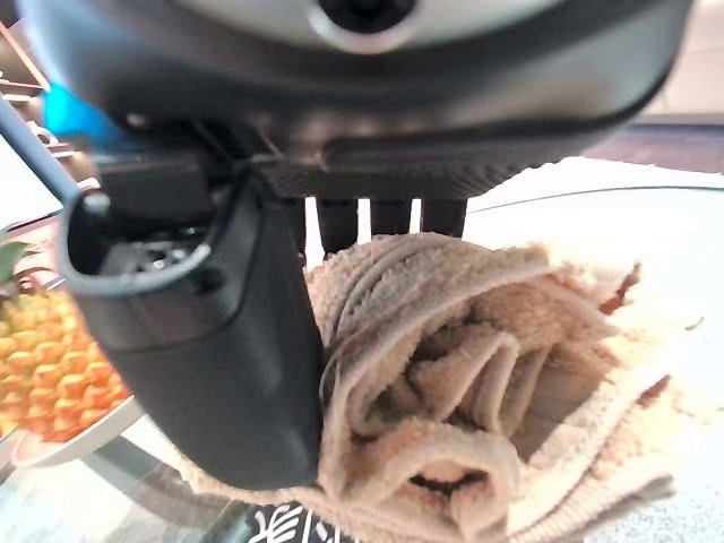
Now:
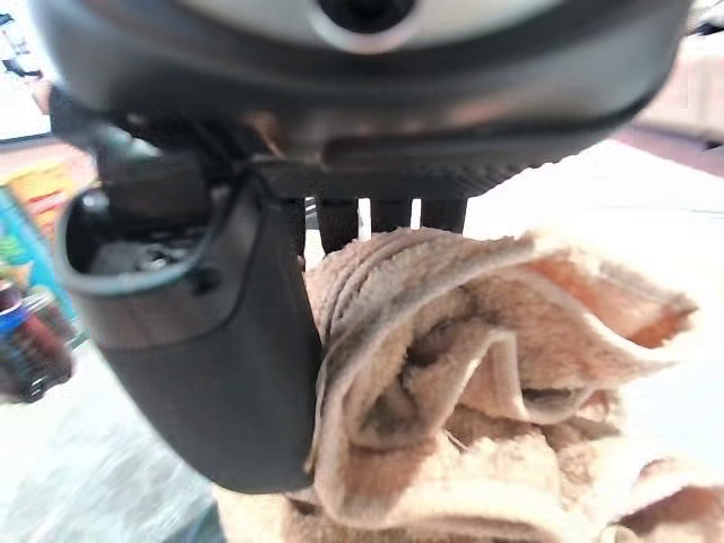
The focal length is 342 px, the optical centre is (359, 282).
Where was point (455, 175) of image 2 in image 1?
on the gripper
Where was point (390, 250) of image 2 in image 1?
moved
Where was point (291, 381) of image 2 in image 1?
on the gripper
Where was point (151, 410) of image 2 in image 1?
on the gripper
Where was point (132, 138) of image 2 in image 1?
moved
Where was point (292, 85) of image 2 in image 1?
on the gripper
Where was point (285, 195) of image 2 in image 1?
on the gripper
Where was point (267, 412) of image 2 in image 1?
on the gripper
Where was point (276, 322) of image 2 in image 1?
on the gripper
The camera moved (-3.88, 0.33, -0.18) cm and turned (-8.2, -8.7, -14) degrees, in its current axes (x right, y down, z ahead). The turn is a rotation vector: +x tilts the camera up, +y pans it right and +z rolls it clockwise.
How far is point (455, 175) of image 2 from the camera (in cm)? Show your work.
Match in image 1: it moves with the camera, so can't triangulate
Estimated depth ~ 6.7 cm
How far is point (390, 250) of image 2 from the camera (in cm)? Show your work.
Match in image 1: it moved, so can't triangulate
Estimated depth ~ 8.2 cm
